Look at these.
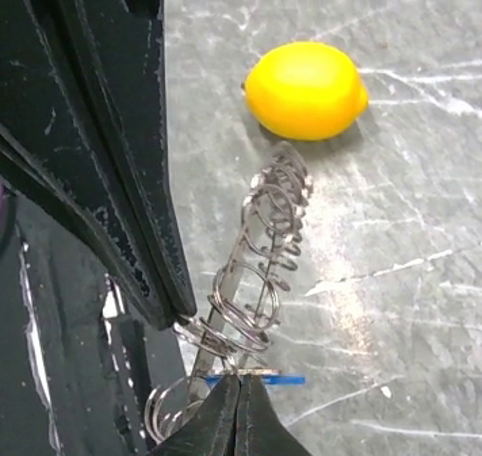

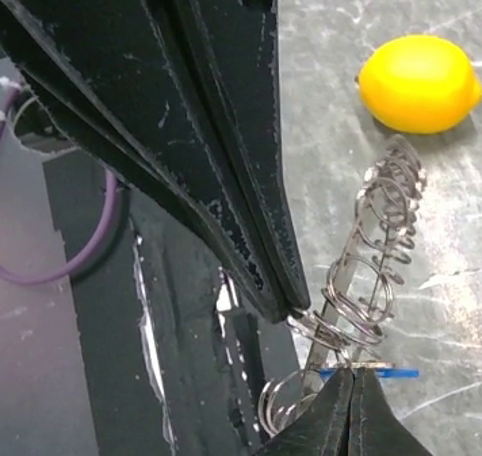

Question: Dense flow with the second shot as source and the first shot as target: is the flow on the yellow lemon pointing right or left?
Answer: Left

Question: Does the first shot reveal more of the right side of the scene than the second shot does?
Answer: Yes

